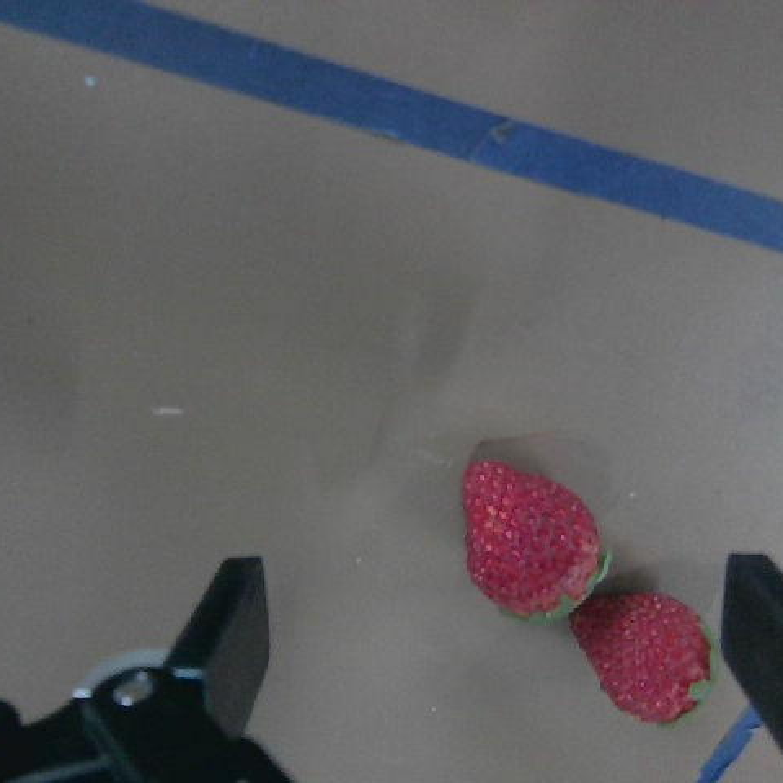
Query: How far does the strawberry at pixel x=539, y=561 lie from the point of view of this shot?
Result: Approx. 6.3 in.
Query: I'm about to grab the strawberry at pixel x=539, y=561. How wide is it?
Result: Approx. 1.3 in.
